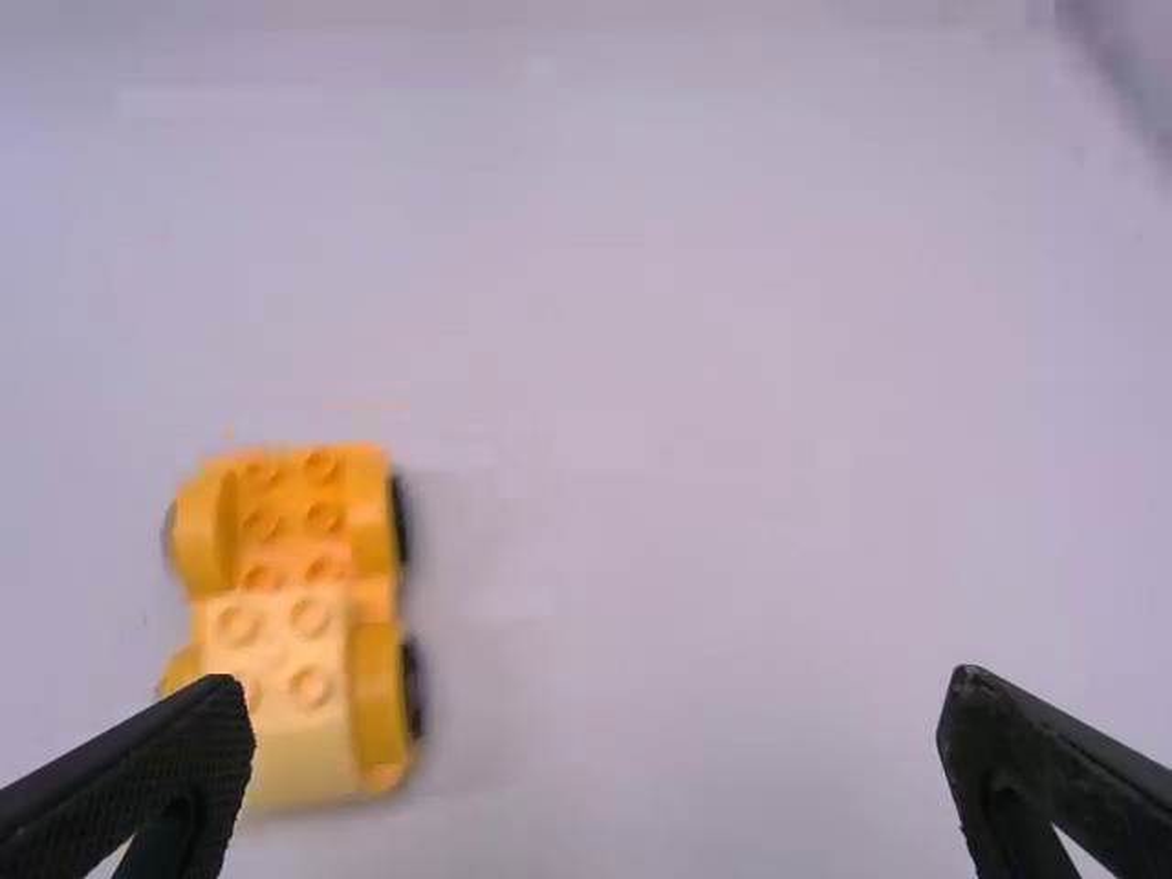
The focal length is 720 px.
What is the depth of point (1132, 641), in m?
0.230
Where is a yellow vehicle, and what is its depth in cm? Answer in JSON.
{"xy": [282, 539], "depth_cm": 18.9}
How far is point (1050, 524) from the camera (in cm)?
24.5
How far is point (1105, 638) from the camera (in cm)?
22.9
